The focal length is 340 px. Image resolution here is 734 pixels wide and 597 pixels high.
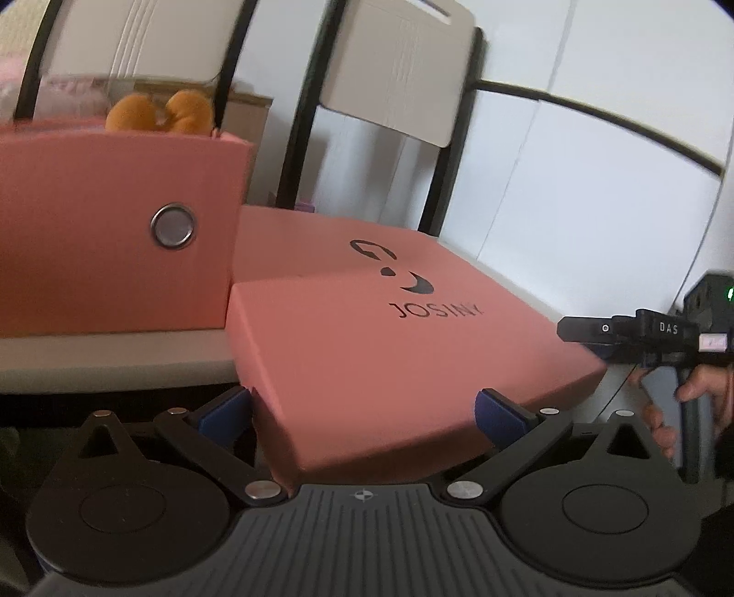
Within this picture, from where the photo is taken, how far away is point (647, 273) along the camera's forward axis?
1.222 ft

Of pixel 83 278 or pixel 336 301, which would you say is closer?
pixel 83 278

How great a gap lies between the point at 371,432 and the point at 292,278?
13.3cm

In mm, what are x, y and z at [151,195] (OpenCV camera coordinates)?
(-110, -59, 147)

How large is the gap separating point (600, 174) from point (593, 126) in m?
0.086

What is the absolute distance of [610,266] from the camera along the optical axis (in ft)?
1.383

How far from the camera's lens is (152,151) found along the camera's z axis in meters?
0.136

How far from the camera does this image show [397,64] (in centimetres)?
49.3

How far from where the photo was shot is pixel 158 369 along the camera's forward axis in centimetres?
17.0

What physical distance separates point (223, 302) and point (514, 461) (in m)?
0.189

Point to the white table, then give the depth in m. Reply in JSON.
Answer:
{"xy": [114, 362], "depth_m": 0.155}

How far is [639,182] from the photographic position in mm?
366

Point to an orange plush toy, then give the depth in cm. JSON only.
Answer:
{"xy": [191, 113], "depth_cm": 22.0}

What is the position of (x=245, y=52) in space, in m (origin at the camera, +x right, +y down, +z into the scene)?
(-0.455, -0.989, 0.997)

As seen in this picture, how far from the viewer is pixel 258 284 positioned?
8.23 inches

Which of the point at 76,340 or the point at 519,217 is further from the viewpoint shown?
the point at 519,217

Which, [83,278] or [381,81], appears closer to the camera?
[83,278]

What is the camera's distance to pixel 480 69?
0.579m

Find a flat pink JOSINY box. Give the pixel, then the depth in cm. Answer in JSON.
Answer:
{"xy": [367, 348], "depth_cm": 17.7}

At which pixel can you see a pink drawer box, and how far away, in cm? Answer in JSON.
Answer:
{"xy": [114, 239], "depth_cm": 14.6}

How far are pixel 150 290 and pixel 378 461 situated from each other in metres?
0.155
